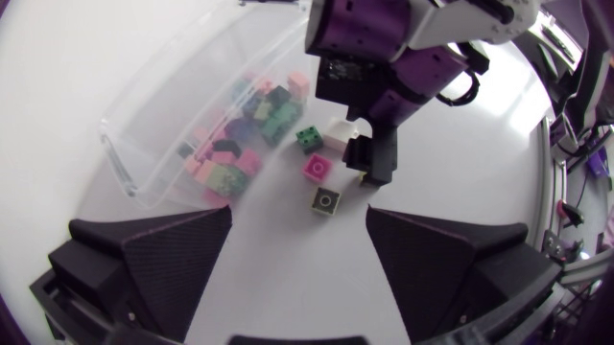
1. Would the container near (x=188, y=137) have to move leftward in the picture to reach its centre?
no
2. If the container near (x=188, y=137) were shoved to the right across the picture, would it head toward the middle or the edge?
the middle
